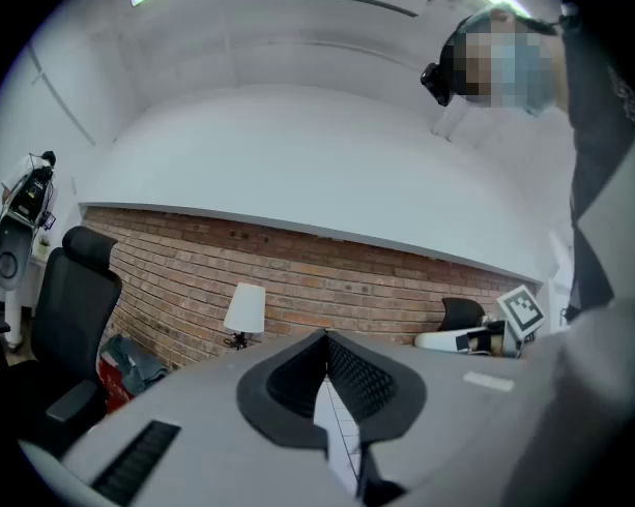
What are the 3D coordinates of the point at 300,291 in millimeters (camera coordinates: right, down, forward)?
(-79, 180, 730)

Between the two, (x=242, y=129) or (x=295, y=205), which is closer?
(x=295, y=205)

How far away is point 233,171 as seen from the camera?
74.6 centimetres

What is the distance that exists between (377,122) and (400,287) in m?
1.290

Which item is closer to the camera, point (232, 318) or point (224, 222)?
point (232, 318)

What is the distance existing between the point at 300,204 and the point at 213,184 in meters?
0.497

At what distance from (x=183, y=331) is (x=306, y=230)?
81.8cm

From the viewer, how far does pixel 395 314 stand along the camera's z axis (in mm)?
727

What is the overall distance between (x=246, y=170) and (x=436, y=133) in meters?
1.795

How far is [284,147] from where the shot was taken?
82.5 centimetres

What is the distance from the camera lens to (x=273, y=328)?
26.26 inches

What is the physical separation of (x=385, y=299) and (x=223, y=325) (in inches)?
32.07

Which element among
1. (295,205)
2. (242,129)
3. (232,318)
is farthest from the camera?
(242,129)

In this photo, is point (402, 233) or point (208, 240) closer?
point (402, 233)

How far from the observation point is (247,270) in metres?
0.738

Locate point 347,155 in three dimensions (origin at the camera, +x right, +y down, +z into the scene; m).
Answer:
(0.178, -0.589, 0.841)

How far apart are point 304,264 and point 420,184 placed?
0.860 m

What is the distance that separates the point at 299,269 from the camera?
2.499 feet

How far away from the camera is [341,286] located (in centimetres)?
75.2

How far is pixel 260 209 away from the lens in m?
0.685

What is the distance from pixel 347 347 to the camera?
3.20 inches

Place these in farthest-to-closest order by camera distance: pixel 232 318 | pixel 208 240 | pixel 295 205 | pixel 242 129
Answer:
1. pixel 242 129
2. pixel 208 240
3. pixel 295 205
4. pixel 232 318

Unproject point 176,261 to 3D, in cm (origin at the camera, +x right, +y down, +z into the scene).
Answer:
(-79.7, 4.3, 71.4)
